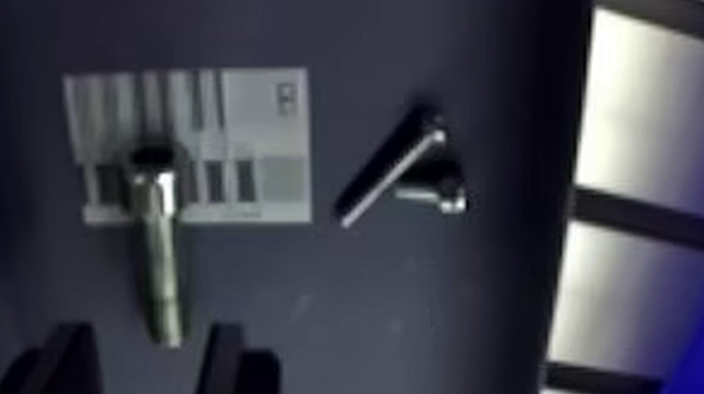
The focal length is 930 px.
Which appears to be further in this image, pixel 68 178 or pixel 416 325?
pixel 416 325

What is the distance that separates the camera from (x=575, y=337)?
0.743 ft

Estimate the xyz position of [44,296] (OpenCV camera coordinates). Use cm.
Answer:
(-7.2, 2.3, 20.8)

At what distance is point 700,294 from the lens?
221 millimetres

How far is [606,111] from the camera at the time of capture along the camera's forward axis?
0.644 feet

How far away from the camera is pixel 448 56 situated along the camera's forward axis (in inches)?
7.15

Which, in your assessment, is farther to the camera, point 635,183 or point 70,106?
point 635,183

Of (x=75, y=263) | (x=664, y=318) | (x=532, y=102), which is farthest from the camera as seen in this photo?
(x=664, y=318)

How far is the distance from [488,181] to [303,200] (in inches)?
1.55

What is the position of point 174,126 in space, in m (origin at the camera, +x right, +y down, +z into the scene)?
(-0.036, -0.015, 0.187)

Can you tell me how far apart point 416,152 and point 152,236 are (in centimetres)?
5.7

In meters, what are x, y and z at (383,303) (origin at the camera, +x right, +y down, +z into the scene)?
(0.007, 0.025, 0.212)

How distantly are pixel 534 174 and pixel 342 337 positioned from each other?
0.206 feet

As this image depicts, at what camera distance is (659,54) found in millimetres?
190

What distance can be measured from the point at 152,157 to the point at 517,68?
0.075 m

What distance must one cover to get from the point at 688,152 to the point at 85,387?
0.140 meters

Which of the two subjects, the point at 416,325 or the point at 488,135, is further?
the point at 416,325

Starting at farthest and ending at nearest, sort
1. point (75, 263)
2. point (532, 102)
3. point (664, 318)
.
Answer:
point (664, 318), point (75, 263), point (532, 102)

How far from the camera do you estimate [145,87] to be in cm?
18.3

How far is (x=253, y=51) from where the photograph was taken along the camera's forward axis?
18.0cm

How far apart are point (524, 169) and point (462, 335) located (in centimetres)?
4.8

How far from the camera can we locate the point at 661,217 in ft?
0.706

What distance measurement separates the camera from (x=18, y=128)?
0.186m
